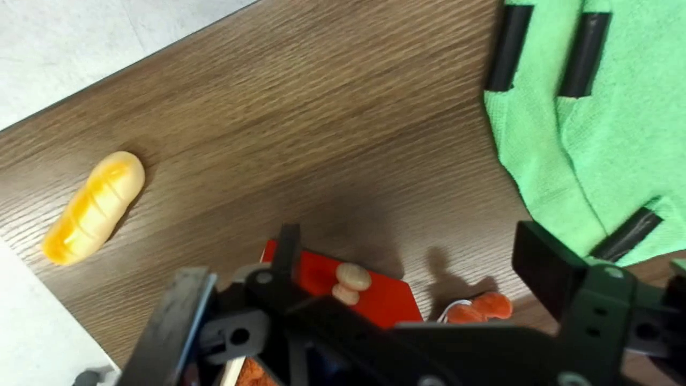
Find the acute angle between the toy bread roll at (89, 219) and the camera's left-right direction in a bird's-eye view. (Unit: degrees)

around 47°

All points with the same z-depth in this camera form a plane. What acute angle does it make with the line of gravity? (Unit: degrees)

around 67°

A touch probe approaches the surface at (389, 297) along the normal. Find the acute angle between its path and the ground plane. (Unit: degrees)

around 0°

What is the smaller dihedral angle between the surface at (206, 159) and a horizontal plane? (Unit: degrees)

around 0°

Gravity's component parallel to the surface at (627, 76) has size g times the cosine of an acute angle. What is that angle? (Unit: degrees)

around 88°

